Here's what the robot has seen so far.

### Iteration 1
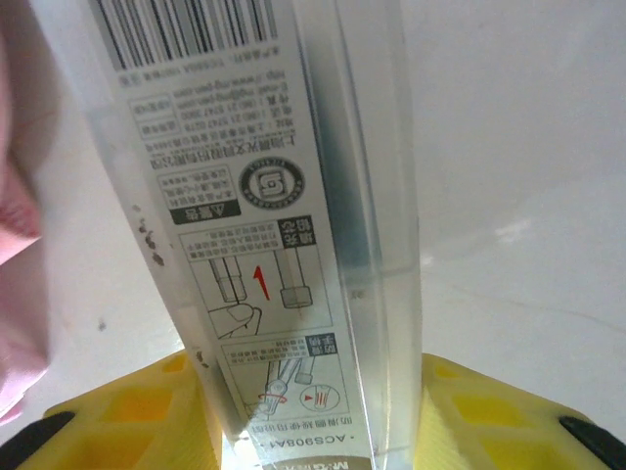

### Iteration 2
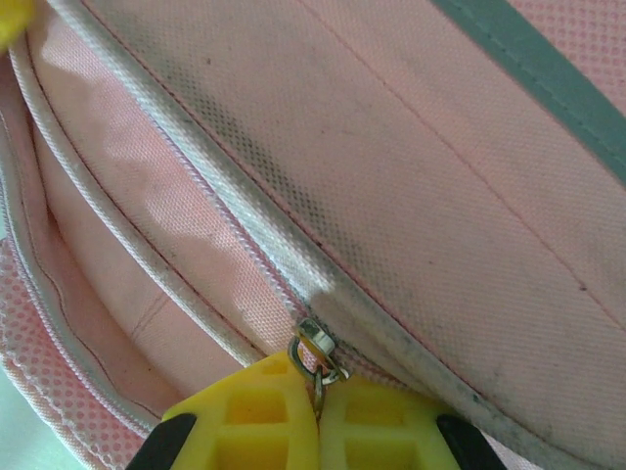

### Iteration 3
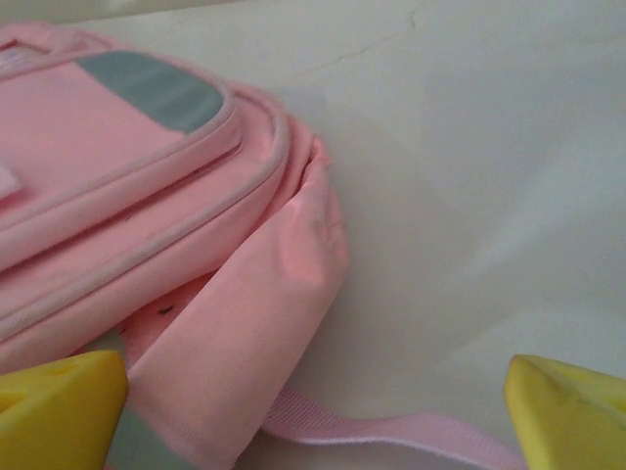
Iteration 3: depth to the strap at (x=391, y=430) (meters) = 0.13
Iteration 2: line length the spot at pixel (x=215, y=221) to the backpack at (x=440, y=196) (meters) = 0.05
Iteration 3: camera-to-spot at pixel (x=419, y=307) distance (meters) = 0.16
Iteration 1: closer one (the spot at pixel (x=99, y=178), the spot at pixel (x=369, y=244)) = spot at pixel (x=369, y=244)
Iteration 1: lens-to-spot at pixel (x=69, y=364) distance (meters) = 0.17
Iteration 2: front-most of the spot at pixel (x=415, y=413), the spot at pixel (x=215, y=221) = spot at pixel (x=415, y=413)
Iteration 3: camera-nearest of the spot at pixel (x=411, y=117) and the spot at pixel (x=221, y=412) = spot at pixel (x=221, y=412)
